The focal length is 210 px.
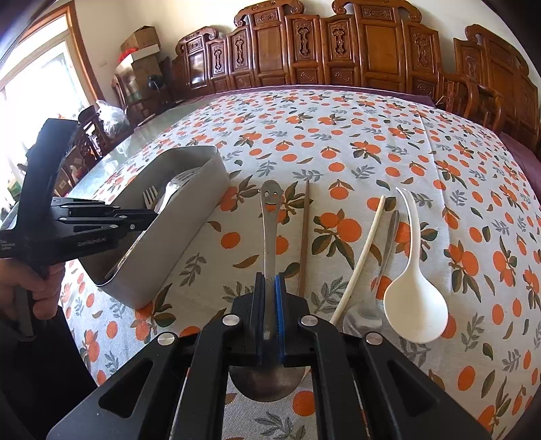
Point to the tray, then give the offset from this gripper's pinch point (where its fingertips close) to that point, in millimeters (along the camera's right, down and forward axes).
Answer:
(189, 217), offset (-84, -48, 77)

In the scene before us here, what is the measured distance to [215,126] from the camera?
0.45 meters

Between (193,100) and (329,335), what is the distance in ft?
5.96

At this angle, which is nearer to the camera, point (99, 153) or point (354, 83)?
point (354, 83)

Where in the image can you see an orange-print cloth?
(355,135)

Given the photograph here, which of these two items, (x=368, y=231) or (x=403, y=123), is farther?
(x=403, y=123)

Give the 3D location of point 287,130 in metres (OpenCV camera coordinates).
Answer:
(0.033, -0.176, 0.347)

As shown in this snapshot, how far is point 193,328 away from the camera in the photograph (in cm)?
15.3

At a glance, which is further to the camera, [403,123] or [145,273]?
[403,123]

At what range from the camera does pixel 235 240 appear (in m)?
0.20

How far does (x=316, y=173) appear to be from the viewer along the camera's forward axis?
250 millimetres

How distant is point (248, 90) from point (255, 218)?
1.30m

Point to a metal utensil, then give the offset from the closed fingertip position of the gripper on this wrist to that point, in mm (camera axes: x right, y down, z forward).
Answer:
(389, 244), offset (108, -22, 38)

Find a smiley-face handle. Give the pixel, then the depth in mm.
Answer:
(269, 217), 148 mm

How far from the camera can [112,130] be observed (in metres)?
1.30

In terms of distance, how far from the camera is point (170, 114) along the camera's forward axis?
736mm

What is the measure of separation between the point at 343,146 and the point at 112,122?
2025mm

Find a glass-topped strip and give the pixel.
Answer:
(159, 122)

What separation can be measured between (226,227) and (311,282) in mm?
107

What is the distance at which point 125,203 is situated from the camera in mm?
236

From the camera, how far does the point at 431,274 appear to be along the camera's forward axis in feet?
0.45

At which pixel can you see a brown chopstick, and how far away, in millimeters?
(304, 237), 191 millimeters

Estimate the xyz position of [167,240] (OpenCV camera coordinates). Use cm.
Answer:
(-9.8, 1.2, 18.3)
